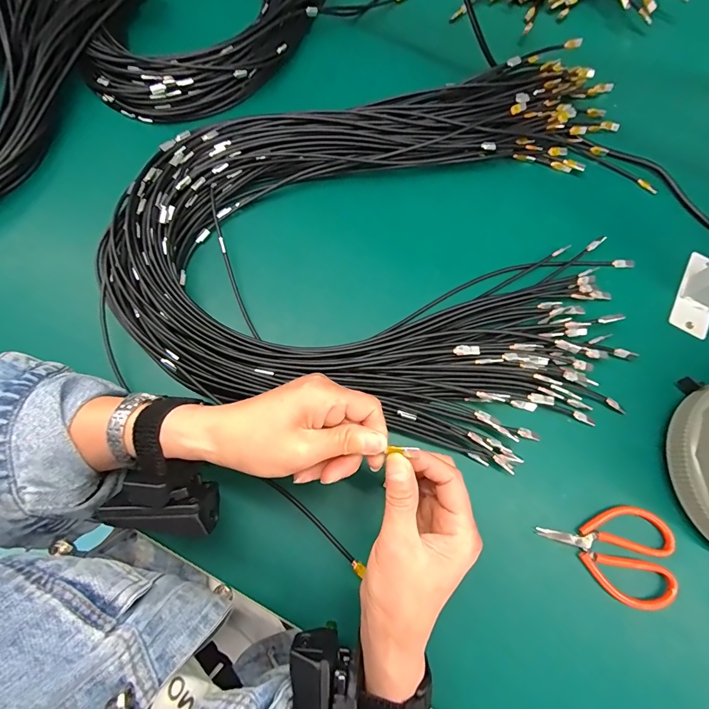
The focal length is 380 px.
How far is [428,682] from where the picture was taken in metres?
0.235

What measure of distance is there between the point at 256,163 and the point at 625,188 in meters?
0.426

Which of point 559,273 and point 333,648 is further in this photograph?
point 559,273

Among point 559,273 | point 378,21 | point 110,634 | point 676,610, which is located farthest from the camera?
point 378,21

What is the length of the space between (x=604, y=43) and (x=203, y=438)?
2.346 feet

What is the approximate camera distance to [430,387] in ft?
1.158

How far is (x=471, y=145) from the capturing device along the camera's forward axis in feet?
1.378

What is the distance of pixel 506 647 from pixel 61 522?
0.357 metres

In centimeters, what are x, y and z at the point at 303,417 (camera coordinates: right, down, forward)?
(-3.1, 3.8, 23.1)

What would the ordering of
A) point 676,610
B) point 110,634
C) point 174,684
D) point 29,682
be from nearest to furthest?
1. point 29,682
2. point 110,634
3. point 174,684
4. point 676,610

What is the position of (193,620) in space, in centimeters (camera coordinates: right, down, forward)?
(-10.2, 16.7, 24.1)

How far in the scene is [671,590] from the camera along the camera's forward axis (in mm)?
317

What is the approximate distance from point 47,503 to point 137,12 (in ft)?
1.903

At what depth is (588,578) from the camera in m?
0.323

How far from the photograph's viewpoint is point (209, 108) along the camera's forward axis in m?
0.451

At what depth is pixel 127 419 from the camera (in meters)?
0.248

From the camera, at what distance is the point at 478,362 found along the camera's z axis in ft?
1.134

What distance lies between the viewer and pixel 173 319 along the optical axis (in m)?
0.341

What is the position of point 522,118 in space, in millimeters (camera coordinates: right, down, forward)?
(191, -268, 435)

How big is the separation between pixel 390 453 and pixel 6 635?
0.207 meters

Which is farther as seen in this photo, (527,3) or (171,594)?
(527,3)

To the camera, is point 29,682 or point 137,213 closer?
point 29,682

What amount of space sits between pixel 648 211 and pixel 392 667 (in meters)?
0.523
